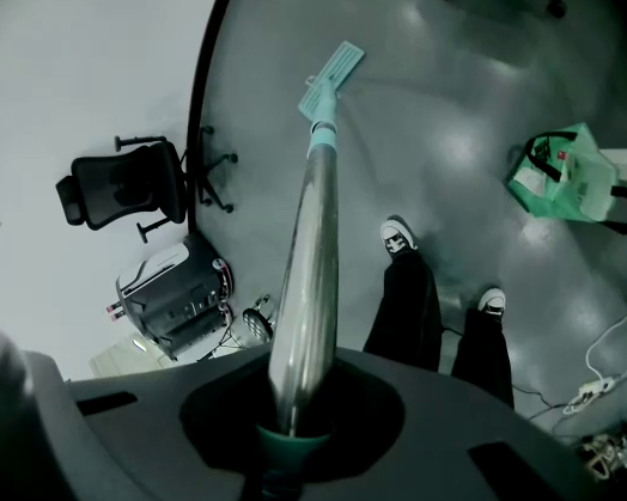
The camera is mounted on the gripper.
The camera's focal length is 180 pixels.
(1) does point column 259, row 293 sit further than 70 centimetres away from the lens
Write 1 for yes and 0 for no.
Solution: 1
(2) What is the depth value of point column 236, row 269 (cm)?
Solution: 156.8
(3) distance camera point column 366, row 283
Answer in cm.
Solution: 83.7
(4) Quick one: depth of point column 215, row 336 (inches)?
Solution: 86.2
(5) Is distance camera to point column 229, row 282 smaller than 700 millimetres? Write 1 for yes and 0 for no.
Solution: 0
